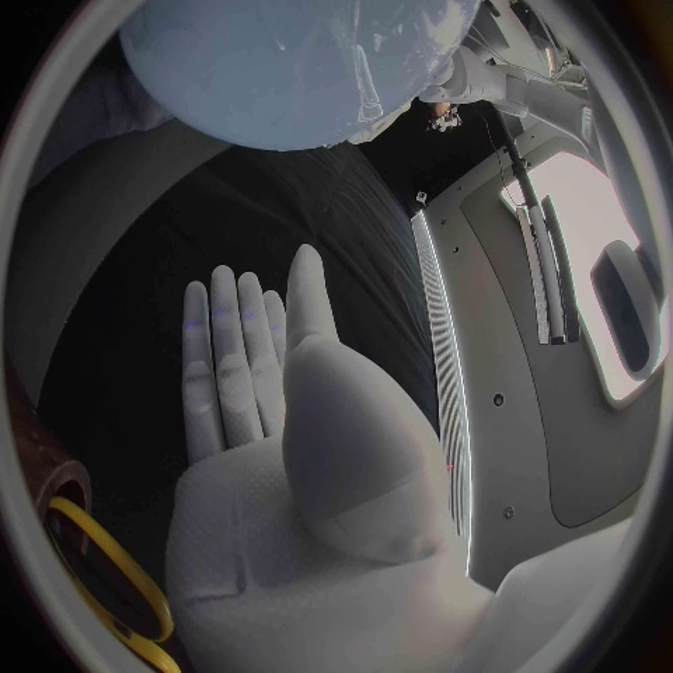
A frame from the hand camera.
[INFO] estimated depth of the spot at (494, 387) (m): 1.03
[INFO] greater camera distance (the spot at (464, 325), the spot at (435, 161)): spot at (435, 161)
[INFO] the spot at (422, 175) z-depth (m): 2.03
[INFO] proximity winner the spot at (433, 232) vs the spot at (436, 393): spot at (436, 393)
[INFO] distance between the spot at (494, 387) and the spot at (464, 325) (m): 0.52
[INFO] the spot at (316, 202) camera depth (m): 0.95
